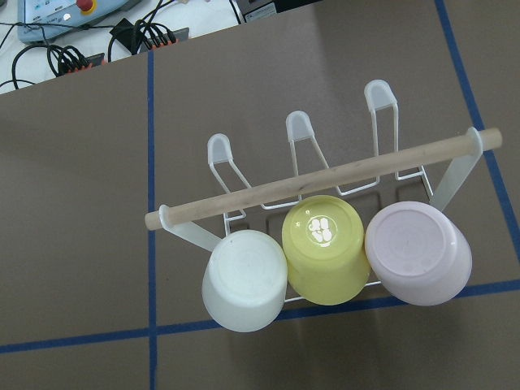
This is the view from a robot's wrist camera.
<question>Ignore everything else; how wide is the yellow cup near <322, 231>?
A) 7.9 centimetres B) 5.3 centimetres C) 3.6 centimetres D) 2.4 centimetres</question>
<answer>B) 5.3 centimetres</answer>
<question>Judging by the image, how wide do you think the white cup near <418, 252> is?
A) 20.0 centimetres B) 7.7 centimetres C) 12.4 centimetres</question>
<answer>B) 7.7 centimetres</answer>
